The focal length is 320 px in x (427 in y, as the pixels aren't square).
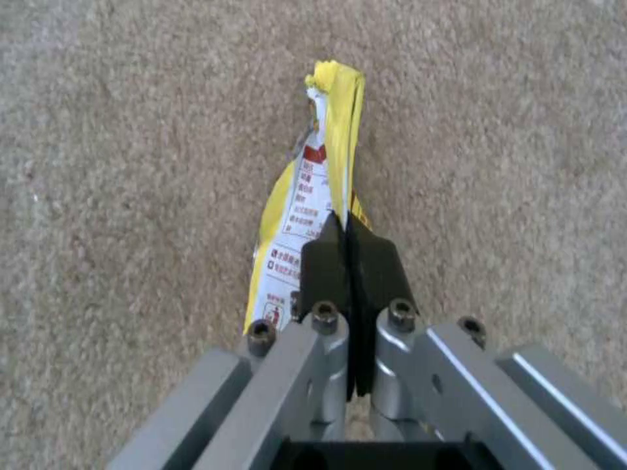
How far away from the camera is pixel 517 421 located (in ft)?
0.187

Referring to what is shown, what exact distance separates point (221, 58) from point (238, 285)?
0.078 meters

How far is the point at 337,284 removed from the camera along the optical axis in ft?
0.336

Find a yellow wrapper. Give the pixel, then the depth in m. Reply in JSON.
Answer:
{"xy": [307, 196], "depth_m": 0.140}

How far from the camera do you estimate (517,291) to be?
5.70 inches

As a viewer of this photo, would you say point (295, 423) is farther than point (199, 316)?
No

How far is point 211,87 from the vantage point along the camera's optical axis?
0.140 meters

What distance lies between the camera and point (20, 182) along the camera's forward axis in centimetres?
12.7

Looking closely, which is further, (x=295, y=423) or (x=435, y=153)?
(x=435, y=153)

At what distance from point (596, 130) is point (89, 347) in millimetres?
249

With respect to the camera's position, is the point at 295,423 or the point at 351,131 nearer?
the point at 295,423

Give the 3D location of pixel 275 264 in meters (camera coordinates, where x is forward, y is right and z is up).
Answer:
(0.135, -0.015, -0.009)

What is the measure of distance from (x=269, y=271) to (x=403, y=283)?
58 millimetres

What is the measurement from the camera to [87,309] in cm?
12.8

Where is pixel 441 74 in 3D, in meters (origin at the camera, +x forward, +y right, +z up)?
(0.147, 0.062, 0.058)

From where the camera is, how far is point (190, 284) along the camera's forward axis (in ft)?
0.441

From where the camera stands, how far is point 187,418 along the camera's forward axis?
62 mm

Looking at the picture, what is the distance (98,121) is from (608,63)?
9.75 inches
